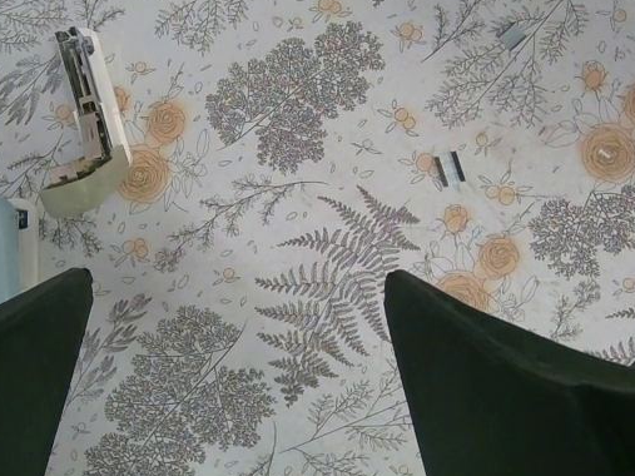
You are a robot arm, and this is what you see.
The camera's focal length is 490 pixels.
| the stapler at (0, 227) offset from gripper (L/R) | Left: 0.146 m |
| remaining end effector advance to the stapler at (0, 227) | 0.104 m |
